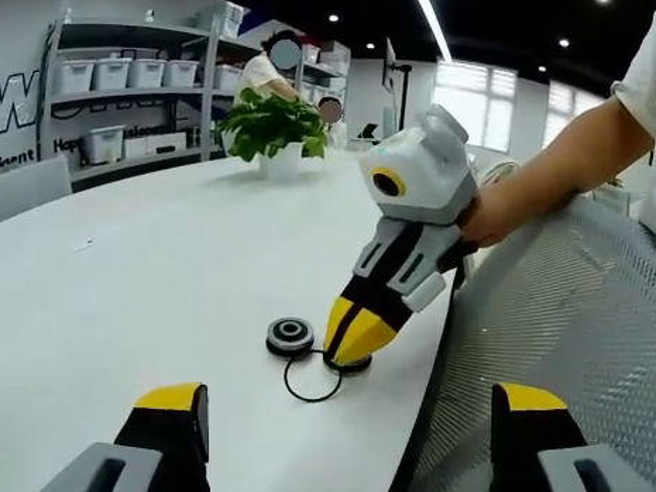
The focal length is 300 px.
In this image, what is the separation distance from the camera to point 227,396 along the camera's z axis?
0.21 m

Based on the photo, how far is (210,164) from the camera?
4.125 ft

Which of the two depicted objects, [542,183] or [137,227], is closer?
[542,183]

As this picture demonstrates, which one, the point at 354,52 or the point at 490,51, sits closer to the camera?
the point at 490,51

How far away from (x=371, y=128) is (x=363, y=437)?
7.535 feet

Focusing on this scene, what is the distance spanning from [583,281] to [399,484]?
8.12 inches

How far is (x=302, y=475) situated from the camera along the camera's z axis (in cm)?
15.0

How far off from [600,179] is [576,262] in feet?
0.46

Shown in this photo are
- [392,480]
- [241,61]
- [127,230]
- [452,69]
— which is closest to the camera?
[392,480]

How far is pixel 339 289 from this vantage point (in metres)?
0.37

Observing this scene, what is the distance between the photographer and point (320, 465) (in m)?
0.16

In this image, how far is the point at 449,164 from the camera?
193mm

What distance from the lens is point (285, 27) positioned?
3462mm

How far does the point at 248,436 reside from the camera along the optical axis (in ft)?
0.57

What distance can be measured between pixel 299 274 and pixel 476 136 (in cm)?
591.5

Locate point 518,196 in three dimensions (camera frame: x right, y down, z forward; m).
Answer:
(0.180, -0.049, 0.241)

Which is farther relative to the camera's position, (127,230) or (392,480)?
(127,230)

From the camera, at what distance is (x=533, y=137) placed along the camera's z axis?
14.683 ft

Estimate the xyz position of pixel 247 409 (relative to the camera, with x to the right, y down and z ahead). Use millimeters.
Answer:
(-64, 123, 197)

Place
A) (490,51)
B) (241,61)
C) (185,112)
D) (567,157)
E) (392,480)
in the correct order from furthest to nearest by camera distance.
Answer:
1. (490,51)
2. (241,61)
3. (185,112)
4. (567,157)
5. (392,480)

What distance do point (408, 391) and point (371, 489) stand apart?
0.10 metres

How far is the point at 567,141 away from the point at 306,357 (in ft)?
1.16

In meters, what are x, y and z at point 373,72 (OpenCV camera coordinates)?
(0.831, -3.563, 5.327)
